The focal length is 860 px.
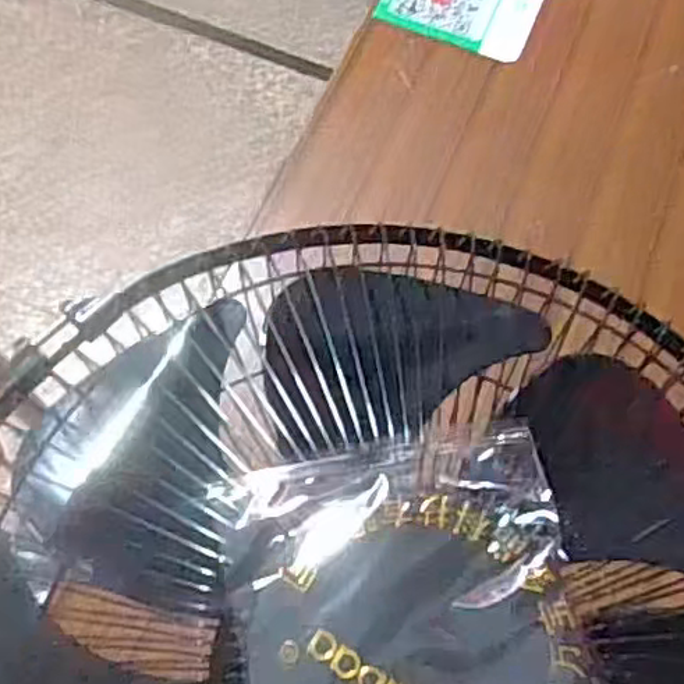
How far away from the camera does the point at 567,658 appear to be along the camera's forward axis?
24.5cm

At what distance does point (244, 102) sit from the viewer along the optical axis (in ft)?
4.771

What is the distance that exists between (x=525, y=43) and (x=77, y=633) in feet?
1.775

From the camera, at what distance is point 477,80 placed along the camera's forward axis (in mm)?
646

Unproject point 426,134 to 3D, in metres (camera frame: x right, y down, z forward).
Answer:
(0.062, -0.152, 0.627)

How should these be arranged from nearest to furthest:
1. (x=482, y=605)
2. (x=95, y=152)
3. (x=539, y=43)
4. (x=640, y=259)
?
(x=482, y=605)
(x=640, y=259)
(x=539, y=43)
(x=95, y=152)

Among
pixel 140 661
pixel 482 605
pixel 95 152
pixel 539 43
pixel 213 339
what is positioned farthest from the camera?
pixel 95 152

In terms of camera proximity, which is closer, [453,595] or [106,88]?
[453,595]

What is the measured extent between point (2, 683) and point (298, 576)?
0.374ft

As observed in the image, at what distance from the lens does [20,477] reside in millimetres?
305

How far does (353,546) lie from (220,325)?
120 mm

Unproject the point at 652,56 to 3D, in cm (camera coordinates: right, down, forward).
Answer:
(23.7, -21.8, 65.4)

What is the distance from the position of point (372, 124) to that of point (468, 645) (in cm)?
45.0

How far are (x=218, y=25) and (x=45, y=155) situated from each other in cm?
38.5

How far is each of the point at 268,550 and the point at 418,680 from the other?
5.3 centimetres

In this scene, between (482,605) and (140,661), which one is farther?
(140,661)

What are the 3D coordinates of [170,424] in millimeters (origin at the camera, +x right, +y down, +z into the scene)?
(-64, 31, 324)

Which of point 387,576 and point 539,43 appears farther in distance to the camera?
point 539,43

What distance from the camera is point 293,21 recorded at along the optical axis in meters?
1.492

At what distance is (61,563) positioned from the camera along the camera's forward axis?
0.985 feet

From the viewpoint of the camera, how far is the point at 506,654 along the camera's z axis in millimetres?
242

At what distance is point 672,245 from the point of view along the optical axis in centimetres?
59.3

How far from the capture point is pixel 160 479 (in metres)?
0.316
